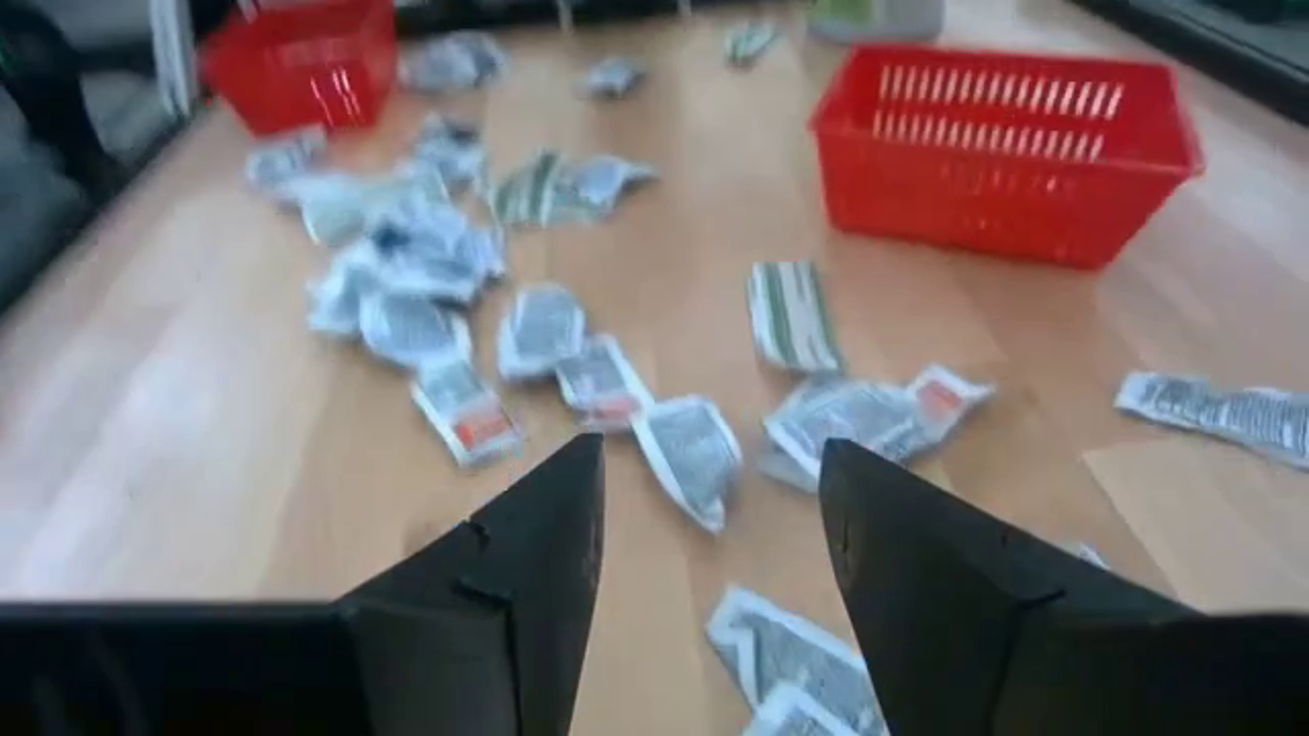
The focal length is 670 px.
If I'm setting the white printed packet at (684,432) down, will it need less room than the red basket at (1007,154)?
yes
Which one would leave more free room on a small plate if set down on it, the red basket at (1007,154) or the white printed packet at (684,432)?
the white printed packet
